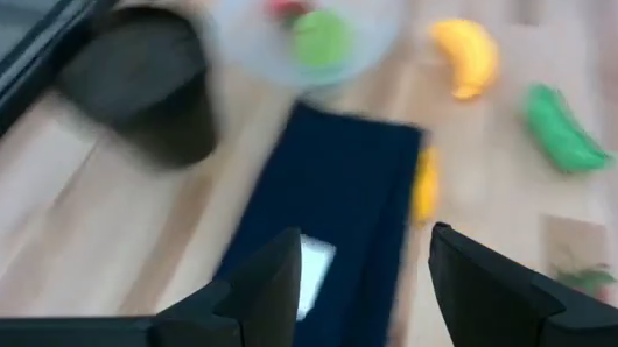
The distance from the camera to point (370,48) is 33.4 cm.
From point (370,48) to point (380,66) it is 5.2 cm.
The depth at point (119,309) is 27.9 cm.
The camera is separated from point (451,179) by 30.8 cm.
From the viewpoint of this photo, point (550,191) is 29.4 cm away.
In camera coordinates, point (539,169) has a depth of 30.5 cm.
The actual distance between point (550,191) and point (119,309) is close to 34.4 cm.
